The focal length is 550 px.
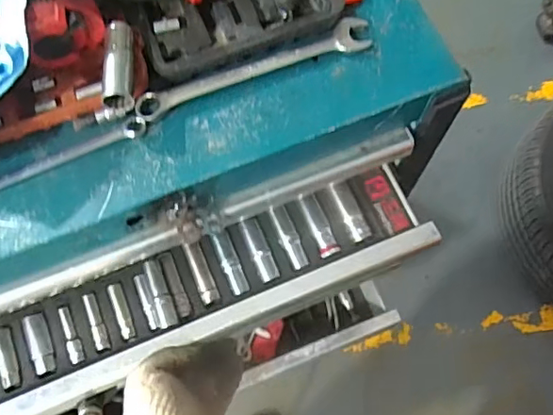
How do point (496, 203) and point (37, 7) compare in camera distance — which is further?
point (496, 203)

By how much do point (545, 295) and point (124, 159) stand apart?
1138mm

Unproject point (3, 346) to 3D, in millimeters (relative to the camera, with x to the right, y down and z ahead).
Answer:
(-288, 147, 581)

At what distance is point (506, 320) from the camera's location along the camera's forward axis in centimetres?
129.9

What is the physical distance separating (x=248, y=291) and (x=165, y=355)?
114 millimetres

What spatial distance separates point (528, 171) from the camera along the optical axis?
118.4 centimetres

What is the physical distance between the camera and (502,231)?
1.29 metres

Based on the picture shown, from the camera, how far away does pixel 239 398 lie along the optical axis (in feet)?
4.17

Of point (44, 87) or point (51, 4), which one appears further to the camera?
point (44, 87)

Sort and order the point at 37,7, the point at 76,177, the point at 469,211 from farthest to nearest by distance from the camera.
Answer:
the point at 469,211, the point at 76,177, the point at 37,7

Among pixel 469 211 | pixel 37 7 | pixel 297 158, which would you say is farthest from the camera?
pixel 469 211

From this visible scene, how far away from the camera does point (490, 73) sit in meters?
1.41

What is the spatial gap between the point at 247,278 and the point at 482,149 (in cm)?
97.7

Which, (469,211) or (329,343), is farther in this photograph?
(469,211)

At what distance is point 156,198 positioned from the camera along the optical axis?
0.47 meters

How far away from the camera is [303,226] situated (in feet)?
2.04

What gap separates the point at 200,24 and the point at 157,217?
0.584 feet

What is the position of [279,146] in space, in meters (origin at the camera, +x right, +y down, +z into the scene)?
(0.002, -0.054, 0.488)

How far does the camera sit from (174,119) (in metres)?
0.49

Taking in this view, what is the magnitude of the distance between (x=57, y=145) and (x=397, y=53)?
318 millimetres

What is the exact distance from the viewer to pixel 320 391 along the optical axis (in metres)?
1.29

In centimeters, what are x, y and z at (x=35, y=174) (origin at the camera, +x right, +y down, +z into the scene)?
(-21.0, -2.9, 47.9)

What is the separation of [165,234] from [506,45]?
4.030 ft
